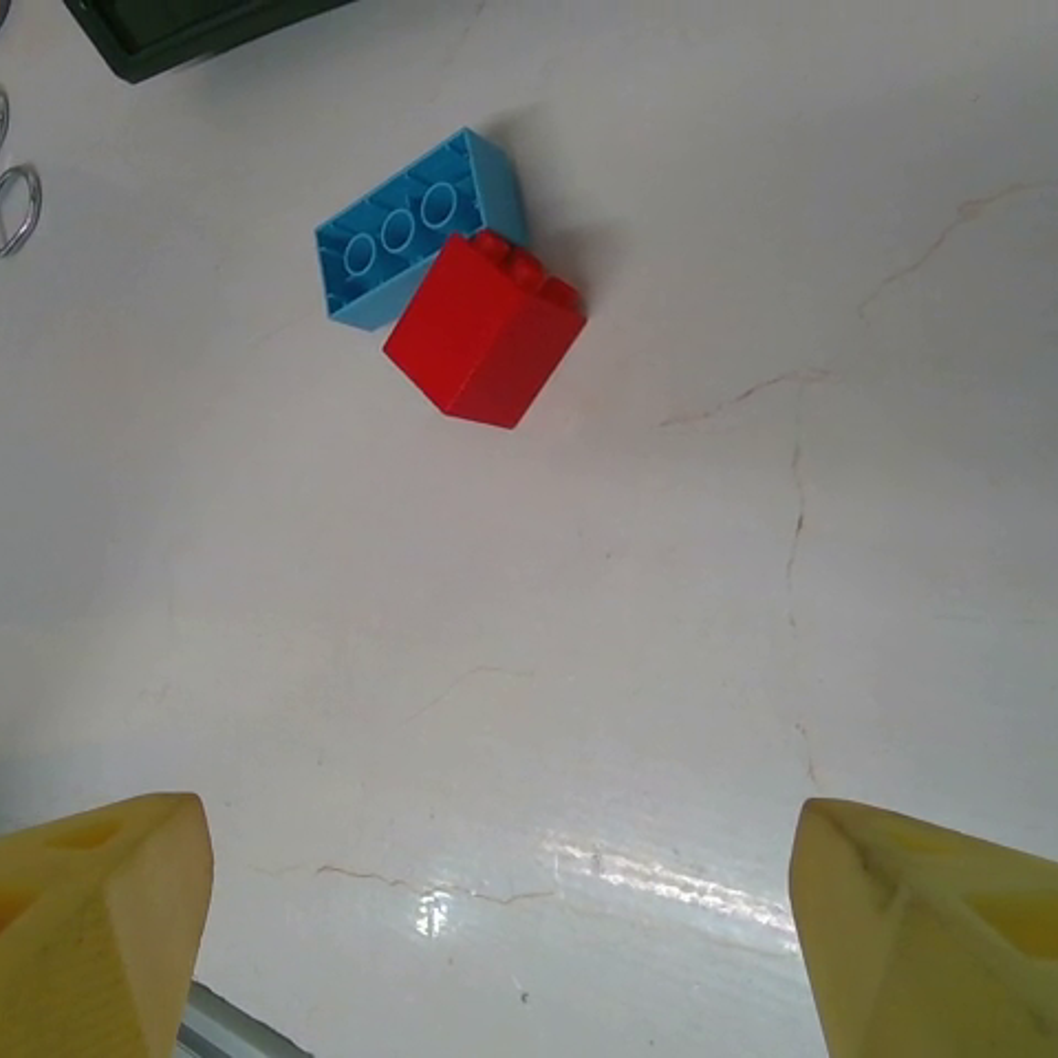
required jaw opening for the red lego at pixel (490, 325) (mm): 43
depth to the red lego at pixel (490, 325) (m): 0.221
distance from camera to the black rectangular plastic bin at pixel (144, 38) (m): 0.319
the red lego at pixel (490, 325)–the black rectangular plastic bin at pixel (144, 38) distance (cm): 20.8
